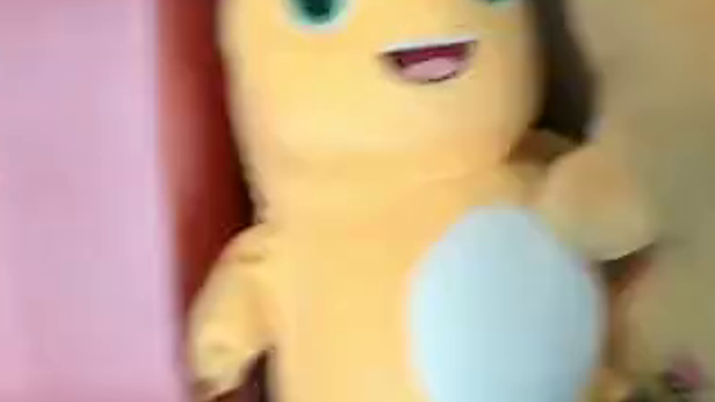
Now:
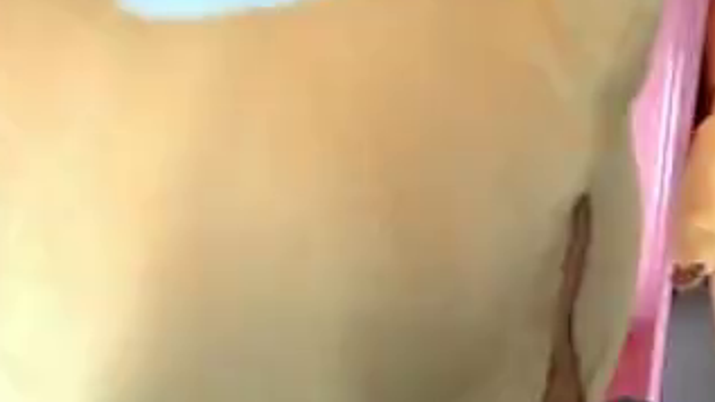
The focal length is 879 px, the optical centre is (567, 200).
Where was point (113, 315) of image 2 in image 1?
out of view
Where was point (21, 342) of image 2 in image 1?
out of view
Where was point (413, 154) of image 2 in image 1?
out of view
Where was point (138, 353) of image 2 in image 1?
out of view
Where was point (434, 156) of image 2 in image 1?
out of view
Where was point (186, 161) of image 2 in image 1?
out of view
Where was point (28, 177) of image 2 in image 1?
out of view
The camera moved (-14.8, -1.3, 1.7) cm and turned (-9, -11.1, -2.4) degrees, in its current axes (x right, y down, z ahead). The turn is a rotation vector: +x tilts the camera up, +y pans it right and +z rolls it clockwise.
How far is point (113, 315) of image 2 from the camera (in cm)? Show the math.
Match in image 1: out of view, so can't triangulate
Estimated depth ≈ 12.6 cm
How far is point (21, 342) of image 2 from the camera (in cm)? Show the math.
Match in image 1: out of view, so can't triangulate
Estimated depth ≈ 12.9 cm
